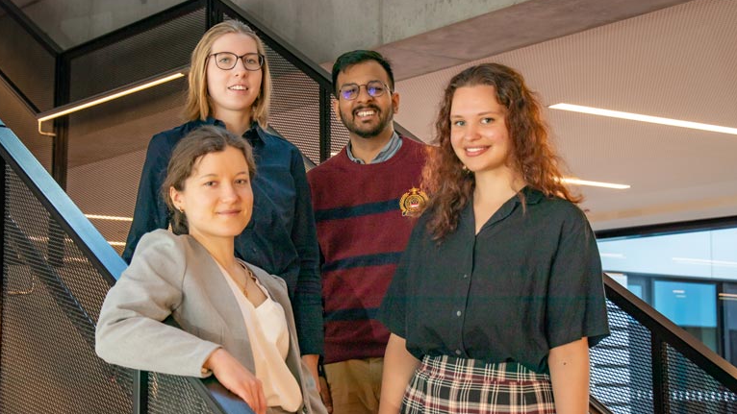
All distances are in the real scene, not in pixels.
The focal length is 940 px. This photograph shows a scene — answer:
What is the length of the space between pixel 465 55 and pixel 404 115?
2.16 meters

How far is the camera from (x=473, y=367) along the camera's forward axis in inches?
80.7

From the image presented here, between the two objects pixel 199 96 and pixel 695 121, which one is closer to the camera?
pixel 199 96

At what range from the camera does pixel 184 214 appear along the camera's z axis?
2.09 metres

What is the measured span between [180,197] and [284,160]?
45 cm

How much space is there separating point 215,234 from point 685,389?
1.81 meters

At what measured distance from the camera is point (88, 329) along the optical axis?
2.30 m

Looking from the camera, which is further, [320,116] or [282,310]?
[320,116]

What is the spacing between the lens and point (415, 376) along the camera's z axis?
85.6 inches

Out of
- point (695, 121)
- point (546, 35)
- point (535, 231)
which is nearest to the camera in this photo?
point (535, 231)

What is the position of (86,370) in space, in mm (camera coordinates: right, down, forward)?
(-700, 405, 2328)

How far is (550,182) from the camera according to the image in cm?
212

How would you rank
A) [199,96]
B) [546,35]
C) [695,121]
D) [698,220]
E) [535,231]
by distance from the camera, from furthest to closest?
1. [698,220]
2. [695,121]
3. [546,35]
4. [199,96]
5. [535,231]

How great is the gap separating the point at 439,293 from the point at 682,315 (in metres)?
10.3

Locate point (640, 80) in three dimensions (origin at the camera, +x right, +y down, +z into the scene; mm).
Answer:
(1803, -842, 6240)

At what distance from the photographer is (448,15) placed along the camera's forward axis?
5.01 m

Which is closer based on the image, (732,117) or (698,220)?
(732,117)

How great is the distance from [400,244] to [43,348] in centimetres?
104

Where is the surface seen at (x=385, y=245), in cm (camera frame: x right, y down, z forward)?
(5, 11, 281)

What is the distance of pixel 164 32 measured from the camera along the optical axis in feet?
19.9

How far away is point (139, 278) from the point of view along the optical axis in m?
1.83

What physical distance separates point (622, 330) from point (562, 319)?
1.29 m

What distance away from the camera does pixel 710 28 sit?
5.23 metres
